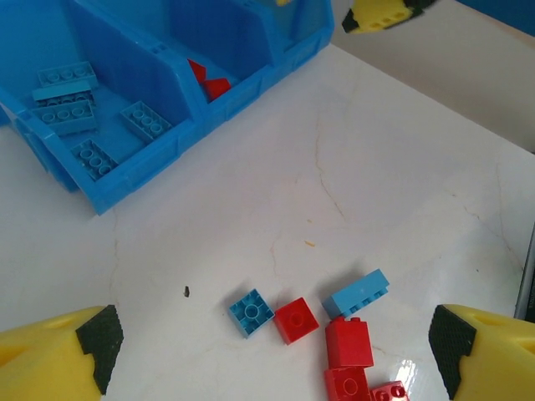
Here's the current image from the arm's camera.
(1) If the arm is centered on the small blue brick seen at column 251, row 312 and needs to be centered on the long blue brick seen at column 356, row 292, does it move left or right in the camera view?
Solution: Right
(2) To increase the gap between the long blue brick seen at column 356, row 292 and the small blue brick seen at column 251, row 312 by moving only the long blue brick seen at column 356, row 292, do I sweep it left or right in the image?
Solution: Right
